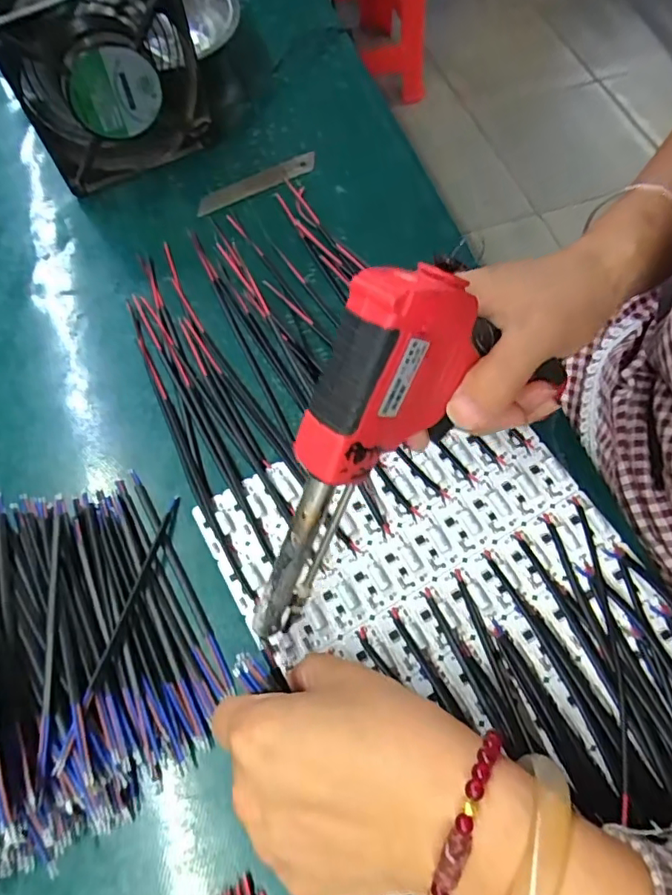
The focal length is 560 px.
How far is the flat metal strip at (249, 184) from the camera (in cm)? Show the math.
Edge pixels: (198, 209), (315, 158)
Real span ≈ 9.6 cm
Apparent span = √((315 − 198)² + (209 − 158)²) = 128 px
Depth = focal length × real span ÷ apparent span = 560 × 9.6 ÷ 128 = 42.0 cm
